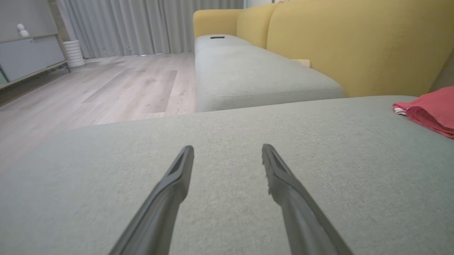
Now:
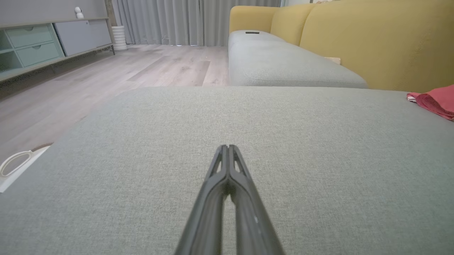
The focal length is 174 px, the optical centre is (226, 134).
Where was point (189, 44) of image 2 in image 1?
[154, 52]
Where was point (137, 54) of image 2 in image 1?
[96, 69]
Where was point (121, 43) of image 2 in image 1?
[76, 58]
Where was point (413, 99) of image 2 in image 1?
[402, 111]
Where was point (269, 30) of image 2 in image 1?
[235, 33]
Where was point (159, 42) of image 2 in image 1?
[121, 53]
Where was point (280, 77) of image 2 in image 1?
[248, 91]
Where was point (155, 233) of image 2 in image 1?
out of view
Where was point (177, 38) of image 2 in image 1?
[140, 48]
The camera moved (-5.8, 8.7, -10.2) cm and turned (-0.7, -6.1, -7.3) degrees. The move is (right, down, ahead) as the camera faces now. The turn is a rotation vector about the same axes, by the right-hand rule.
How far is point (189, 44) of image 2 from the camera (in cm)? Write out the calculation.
Same point in image 1: (154, 52)
Lens distortion: small
Corrected for the turn = (154, 52) rotated by (0.7, 6.1, 7.3) degrees = (185, 45)
Disparity in x = 185 − 189 = -4 px, too small to triangulate
Depth by eye ≈ 354.3 cm
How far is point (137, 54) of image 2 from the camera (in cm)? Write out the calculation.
Same point in image 1: (96, 69)
Lens distortion: small
Corrected for the turn = (96, 69) rotated by (0.7, 6.1, 7.3) degrees = (131, 57)
Disparity in x = 131 − 137 = -6 px, too small to triangulate
Depth by eye ≈ 266.9 cm
